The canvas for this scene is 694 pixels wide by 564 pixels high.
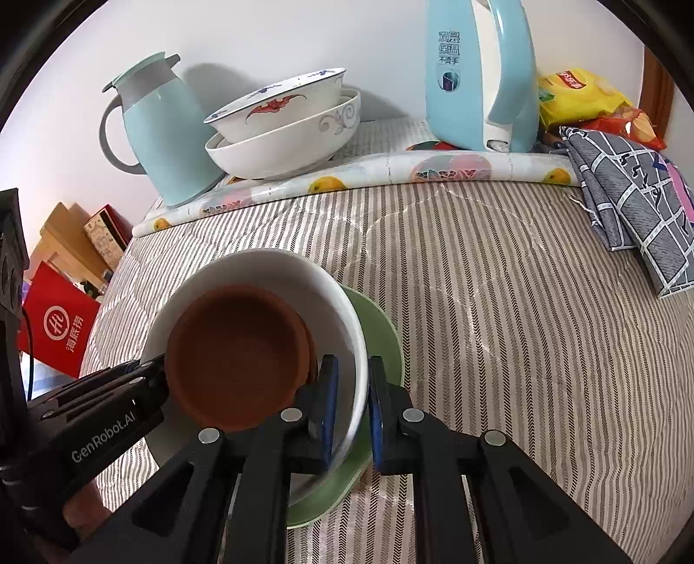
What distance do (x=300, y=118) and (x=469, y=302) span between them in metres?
0.228

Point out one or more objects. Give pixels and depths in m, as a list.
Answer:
- brown dish (237, 356): 0.125 m
- white bowl (343, 312): 0.107 m

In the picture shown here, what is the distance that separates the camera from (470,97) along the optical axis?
0.638 ft

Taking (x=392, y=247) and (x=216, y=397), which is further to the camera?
(x=392, y=247)

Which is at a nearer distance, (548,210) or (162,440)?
(162,440)

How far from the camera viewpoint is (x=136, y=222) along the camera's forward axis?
522 mm

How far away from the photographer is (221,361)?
0.121 m

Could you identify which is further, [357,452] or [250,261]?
[250,261]

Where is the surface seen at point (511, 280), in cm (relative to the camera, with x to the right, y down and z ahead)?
(11.7, -1.2, 17.3)

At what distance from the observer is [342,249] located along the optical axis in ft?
0.710

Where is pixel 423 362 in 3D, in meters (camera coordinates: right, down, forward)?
(0.044, 0.041, 0.158)

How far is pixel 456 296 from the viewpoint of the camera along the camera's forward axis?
176 millimetres

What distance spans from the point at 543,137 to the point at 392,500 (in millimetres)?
412

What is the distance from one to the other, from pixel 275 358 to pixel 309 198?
18.9 centimetres

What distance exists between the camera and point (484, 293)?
0.173m

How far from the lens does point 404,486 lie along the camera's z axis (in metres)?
0.122

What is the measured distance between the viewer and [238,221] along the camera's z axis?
0.270m

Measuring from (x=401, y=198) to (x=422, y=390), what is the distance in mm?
171
